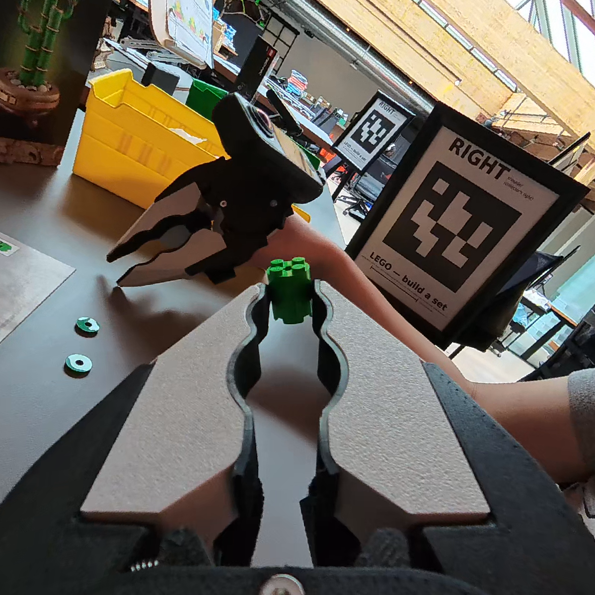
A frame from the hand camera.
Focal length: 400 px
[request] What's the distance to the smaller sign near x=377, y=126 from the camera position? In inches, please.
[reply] 69.4in
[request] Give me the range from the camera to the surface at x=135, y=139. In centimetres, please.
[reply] 45.5cm
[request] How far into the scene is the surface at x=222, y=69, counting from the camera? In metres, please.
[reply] 1.773m
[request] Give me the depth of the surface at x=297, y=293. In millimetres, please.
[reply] 144mm
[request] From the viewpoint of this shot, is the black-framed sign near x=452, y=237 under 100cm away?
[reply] yes
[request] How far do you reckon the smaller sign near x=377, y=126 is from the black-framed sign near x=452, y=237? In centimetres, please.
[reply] 128.0cm
